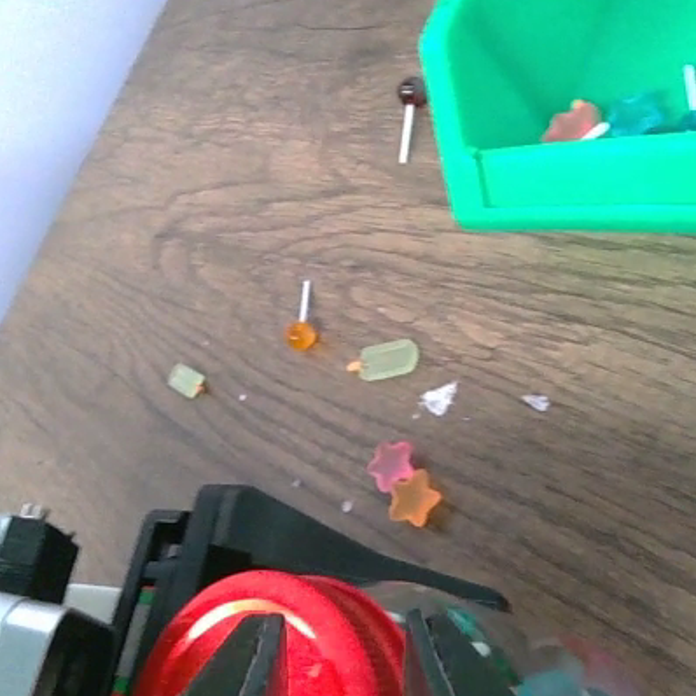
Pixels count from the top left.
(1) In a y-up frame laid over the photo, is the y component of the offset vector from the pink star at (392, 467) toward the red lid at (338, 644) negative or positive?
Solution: negative
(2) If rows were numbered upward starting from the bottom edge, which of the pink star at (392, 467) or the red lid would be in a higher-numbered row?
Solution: the pink star
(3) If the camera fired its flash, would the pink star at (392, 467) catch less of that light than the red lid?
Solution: yes
